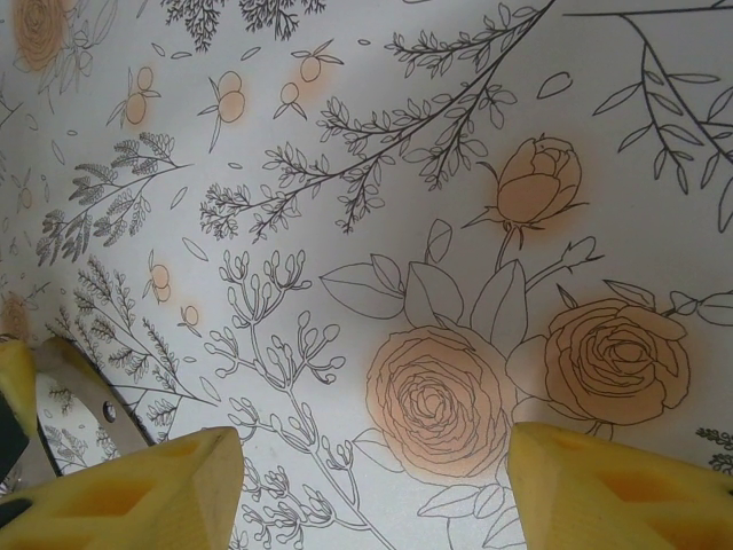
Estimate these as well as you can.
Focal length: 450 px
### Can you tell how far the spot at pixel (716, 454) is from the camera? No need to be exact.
The spot at pixel (716, 454) sits about 8 cm away.

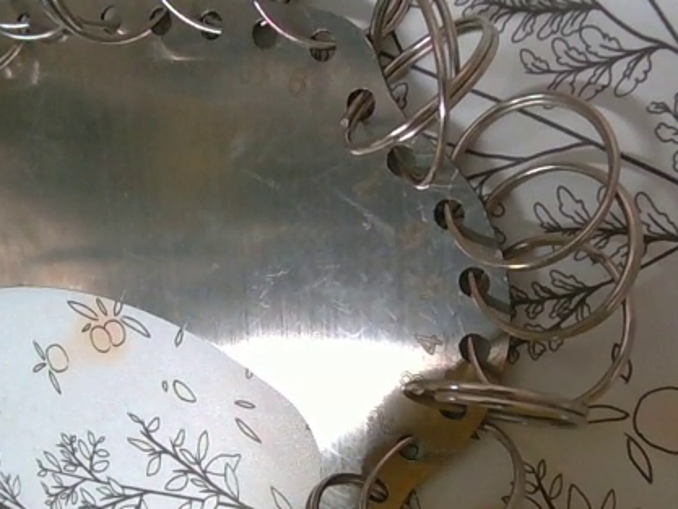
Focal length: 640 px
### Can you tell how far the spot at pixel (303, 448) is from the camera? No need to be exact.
The spot at pixel (303, 448) sits about 10 cm away.

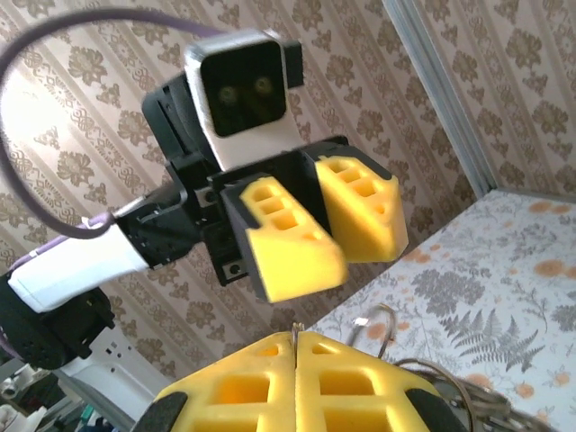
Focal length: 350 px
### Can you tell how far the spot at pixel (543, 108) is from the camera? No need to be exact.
The spot at pixel (543, 108) sits about 63 cm away.

